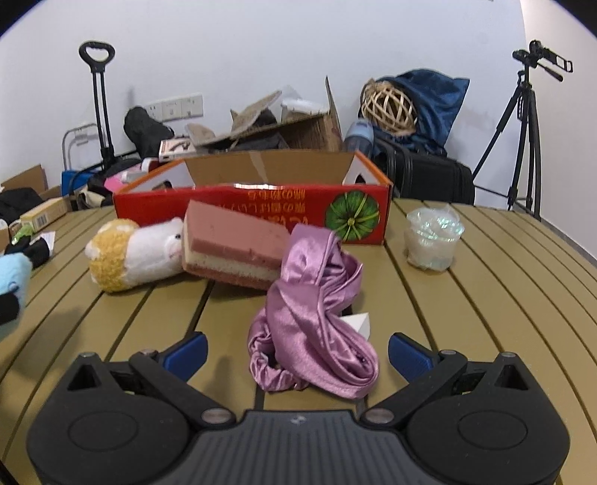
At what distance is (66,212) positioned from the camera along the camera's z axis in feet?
1.60

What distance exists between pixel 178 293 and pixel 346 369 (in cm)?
17.3

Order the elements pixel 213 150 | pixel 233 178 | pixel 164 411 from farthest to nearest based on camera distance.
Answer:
pixel 213 150, pixel 233 178, pixel 164 411

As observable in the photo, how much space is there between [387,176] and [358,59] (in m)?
0.67

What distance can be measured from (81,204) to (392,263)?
0.77 metres

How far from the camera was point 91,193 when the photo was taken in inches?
22.82

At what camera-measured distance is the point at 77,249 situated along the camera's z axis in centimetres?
31.9

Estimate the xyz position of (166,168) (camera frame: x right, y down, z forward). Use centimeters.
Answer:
(-22.7, -17.2, 41.0)

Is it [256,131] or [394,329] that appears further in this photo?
[256,131]

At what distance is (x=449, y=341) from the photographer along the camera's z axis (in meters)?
0.18

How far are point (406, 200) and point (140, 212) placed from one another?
0.42 m

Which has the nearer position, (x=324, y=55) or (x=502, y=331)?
(x=502, y=331)

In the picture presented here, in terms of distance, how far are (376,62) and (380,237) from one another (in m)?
0.88

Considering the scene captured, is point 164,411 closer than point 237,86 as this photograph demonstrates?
Yes

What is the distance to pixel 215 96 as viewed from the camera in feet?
2.80

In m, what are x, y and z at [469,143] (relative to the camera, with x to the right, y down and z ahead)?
(0.706, -0.528, 0.914)

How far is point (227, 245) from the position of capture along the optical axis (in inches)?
7.55

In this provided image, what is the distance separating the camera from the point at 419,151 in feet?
2.30

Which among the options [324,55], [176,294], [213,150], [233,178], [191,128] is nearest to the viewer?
[176,294]

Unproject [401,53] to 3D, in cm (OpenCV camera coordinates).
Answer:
(37.6, -80.0, 74.4)

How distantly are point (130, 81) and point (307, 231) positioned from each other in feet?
3.84

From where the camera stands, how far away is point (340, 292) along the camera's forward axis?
0.603 ft

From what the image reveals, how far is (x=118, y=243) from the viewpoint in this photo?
20.9cm
